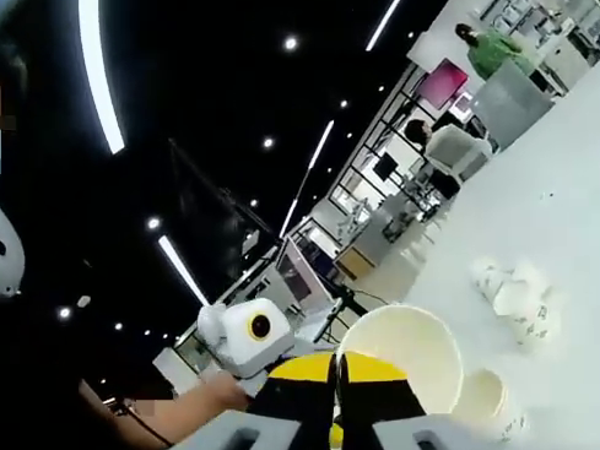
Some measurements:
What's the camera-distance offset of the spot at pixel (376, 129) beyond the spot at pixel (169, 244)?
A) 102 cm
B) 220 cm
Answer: B
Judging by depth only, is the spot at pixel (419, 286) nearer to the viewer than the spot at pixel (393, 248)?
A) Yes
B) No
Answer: A
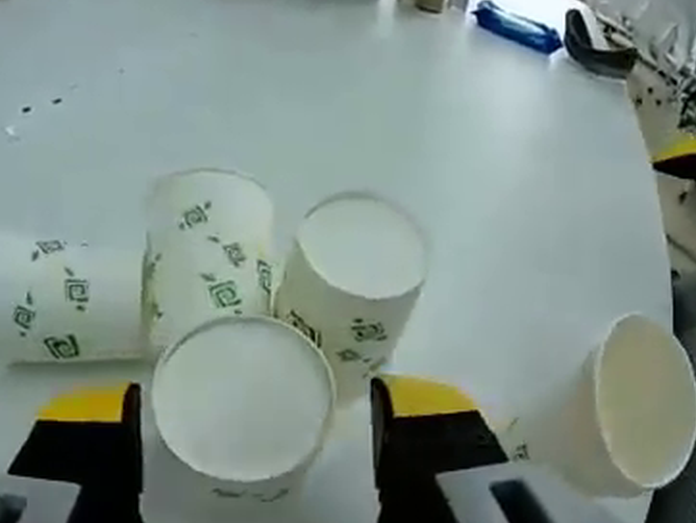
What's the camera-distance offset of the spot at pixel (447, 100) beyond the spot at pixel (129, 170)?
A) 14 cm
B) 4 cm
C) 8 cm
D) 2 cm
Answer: A
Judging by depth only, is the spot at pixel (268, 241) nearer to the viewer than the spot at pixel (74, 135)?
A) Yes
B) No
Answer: A
